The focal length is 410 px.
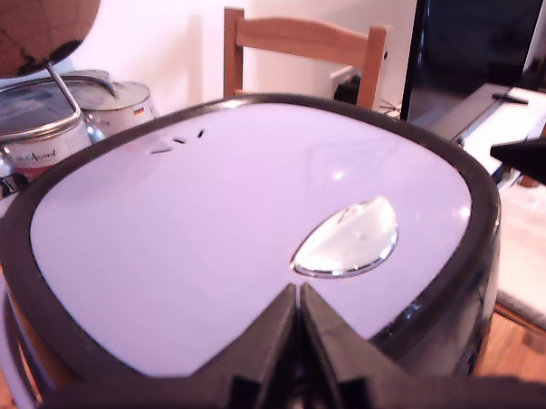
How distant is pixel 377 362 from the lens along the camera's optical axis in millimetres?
83

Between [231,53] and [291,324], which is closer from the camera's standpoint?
[291,324]

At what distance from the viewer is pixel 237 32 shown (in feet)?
2.56

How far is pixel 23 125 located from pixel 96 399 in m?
0.49

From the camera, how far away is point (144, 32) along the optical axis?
29.48 inches

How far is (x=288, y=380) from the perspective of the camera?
10.5 cm

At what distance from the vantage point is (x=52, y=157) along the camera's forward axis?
0.48 m

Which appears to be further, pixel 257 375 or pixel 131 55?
pixel 131 55

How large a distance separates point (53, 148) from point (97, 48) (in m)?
0.30

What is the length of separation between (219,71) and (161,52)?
15.6cm

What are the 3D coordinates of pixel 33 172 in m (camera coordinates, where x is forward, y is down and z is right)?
(0.481, -0.037, -0.275)

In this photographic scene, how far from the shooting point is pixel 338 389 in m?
0.07

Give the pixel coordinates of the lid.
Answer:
(188, 230)

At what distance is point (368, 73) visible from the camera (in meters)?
0.65

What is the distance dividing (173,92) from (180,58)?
70 mm

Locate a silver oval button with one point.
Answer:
[347, 240]

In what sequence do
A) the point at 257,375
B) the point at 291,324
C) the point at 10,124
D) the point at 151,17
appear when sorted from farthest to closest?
the point at 151,17, the point at 10,124, the point at 291,324, the point at 257,375

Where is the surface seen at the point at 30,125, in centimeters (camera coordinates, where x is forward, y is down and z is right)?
(46.4, -8.8, -27.0)

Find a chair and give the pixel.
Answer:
[300, 53]

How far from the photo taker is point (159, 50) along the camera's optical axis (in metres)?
0.79
